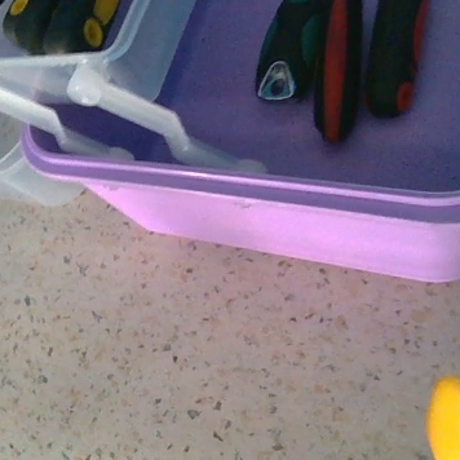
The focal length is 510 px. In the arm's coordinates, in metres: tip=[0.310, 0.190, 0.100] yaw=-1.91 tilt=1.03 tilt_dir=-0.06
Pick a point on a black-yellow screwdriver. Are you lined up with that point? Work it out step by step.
Black-yellow screwdriver: pixel (85, 12)
Where the gripper would land if lowered straight down: (289, 445)
Offset right in the picture ≈ -0.026 m
Offset up in the picture ≈ 0.115 m
Picture right, in the arm's axes = (cos(yaw), sin(yaw)) = (cos(-1.91), sin(-1.91)) = (-0.333, -0.943)
Picture up, in the arm's axes = (-sin(yaw), cos(yaw)) = (0.943, -0.333)
Move = offset right × picture right + offset up × picture up = -0.026 × (-0.333, -0.943) + 0.115 × (0.943, -0.333) = (0.117, -0.014) m
Goal = tip + move = (0.310, 0.190) + (0.117, -0.014) = (0.427, 0.176) m
Length of the move = √(0.117² + (-0.014)²) = 0.118 m
Lined up (within 0.02 m)? 0.118 ≥ 0.02, so no
